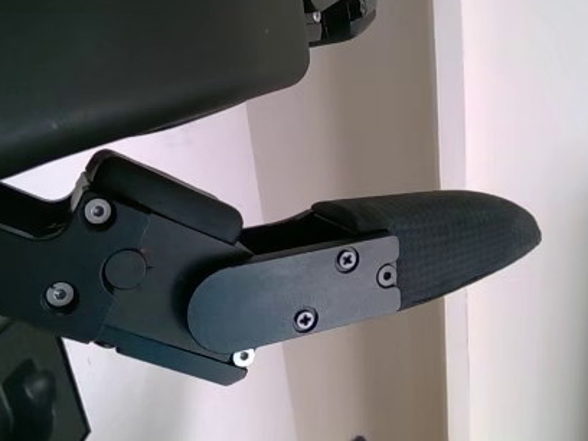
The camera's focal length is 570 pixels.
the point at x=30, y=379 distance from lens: 23.3 cm
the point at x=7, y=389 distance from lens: 22.1 cm
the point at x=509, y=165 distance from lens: 53.0 cm
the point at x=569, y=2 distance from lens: 47.1 cm
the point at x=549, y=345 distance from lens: 59.0 cm
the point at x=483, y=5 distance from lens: 48.4 cm
